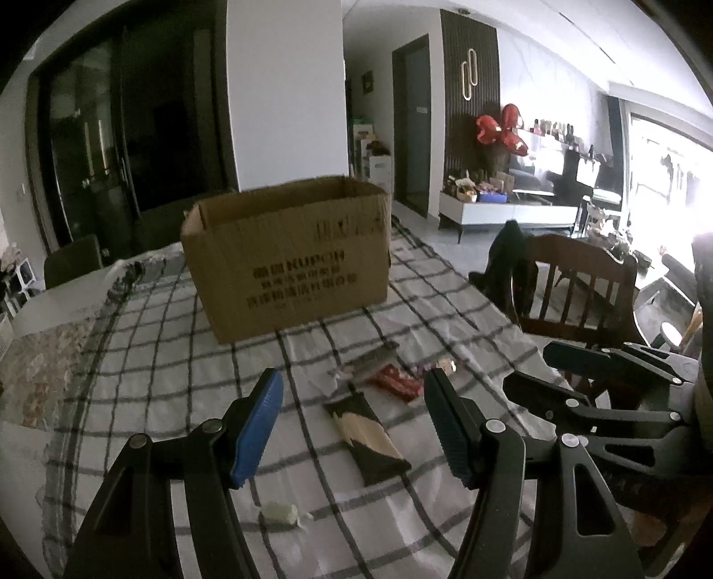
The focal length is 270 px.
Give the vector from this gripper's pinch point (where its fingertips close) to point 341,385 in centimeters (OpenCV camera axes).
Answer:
(-1.2, 4.8, 13.5)

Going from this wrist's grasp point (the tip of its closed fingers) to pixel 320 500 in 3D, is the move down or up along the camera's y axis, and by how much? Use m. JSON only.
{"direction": "down", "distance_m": 0.116}

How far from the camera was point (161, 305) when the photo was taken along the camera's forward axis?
15.47 inches

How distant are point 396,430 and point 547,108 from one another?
365.1cm

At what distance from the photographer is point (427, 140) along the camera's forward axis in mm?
2433

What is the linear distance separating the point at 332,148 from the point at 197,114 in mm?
821

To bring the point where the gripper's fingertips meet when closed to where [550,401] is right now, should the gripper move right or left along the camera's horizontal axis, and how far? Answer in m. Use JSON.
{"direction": "right", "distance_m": 0.095}

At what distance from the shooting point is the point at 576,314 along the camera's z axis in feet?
4.328

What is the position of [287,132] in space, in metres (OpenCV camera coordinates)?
(-0.331, -0.857, 1.162)

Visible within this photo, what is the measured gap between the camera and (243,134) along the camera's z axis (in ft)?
3.607

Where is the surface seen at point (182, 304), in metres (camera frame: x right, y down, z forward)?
(-0.282, 0.003, 0.392)

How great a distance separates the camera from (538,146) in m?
2.177

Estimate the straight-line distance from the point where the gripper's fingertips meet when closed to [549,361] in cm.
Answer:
13.8

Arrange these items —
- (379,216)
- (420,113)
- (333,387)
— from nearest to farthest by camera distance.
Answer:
1. (333,387)
2. (379,216)
3. (420,113)

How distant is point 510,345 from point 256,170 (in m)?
1.372

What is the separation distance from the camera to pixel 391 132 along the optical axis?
9.977 ft

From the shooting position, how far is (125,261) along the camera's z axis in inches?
22.72

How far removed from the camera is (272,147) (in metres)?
1.184

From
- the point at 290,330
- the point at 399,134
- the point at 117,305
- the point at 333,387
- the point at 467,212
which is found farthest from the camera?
the point at 399,134

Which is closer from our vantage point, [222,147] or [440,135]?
[222,147]

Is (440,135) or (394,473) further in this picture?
(440,135)

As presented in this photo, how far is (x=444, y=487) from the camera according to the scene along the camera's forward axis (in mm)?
171

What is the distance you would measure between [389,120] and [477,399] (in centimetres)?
374.3

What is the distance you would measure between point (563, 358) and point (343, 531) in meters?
0.196

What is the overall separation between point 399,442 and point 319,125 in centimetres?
142.8

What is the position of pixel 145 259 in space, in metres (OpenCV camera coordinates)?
(-0.546, -0.113, 0.564)

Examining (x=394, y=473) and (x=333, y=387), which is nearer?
(x=394, y=473)
